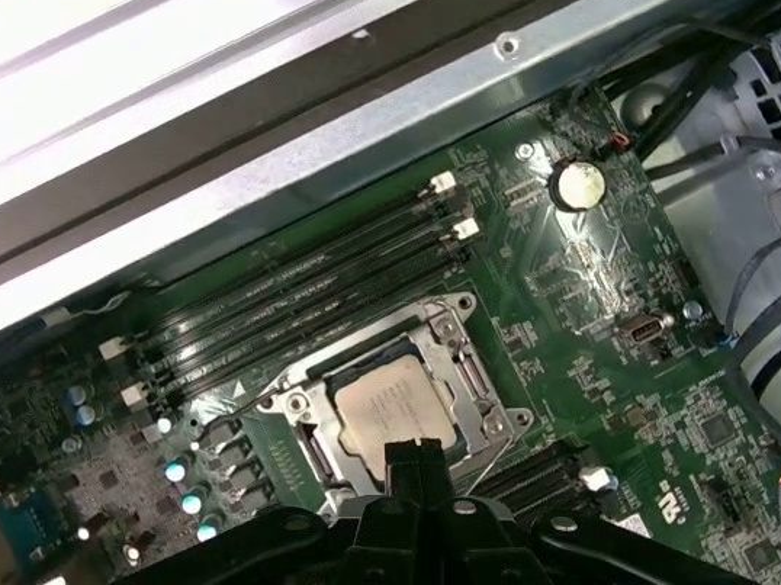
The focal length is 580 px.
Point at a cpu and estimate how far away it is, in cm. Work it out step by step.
Pixel: (392, 412)
Edges: (341, 444), (439, 393)
Size in the image = sqrt((439 - 341)^2 + (444 - 393)^2) = 110 px
Real size ≈ 4.6 cm
Distance from the camera = focal length * real size / size in the image = 580 * 4.6 / 110 = 24.3 cm
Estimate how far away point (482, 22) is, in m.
0.096
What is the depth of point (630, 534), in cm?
10.3
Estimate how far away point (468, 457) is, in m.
0.240
